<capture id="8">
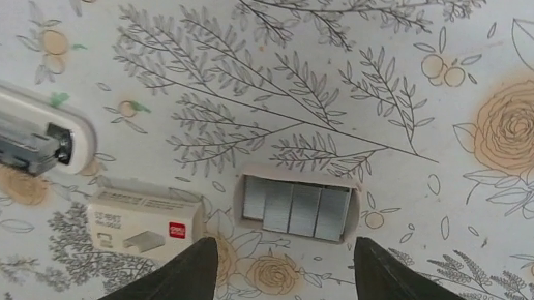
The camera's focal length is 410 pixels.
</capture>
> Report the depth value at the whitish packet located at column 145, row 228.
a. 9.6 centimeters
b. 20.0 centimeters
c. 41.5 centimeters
b.
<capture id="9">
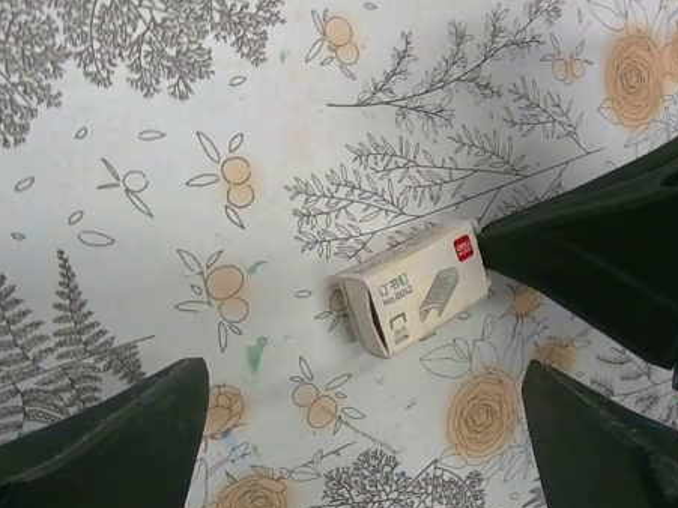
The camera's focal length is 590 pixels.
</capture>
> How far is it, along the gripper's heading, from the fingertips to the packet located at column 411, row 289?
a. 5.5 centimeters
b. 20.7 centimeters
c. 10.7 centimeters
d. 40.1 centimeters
a.
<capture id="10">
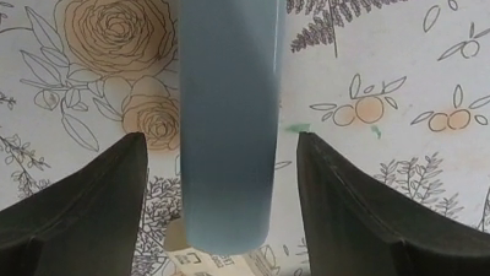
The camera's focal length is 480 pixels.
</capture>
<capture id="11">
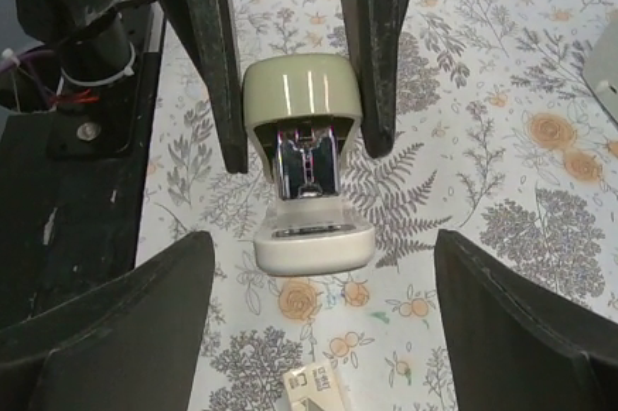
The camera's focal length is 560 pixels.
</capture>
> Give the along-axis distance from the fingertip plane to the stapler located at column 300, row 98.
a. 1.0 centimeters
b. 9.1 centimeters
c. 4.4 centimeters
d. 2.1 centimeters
a.
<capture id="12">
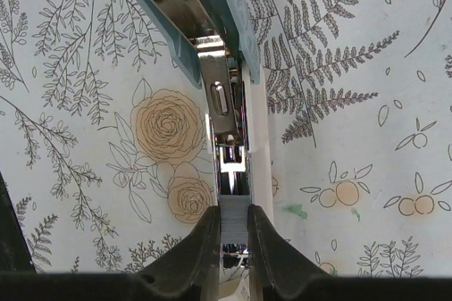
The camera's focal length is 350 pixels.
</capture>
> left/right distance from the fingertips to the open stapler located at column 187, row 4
1.3 centimeters to the left
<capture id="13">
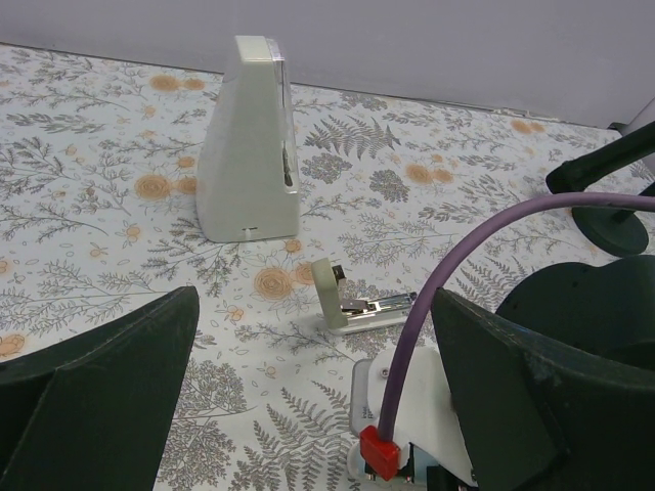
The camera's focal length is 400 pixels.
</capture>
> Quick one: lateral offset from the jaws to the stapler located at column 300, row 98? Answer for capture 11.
0.5 centimeters to the left
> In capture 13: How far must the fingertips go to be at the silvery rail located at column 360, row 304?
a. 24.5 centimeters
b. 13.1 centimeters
a.
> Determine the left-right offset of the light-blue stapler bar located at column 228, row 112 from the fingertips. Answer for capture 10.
0.2 centimeters to the right
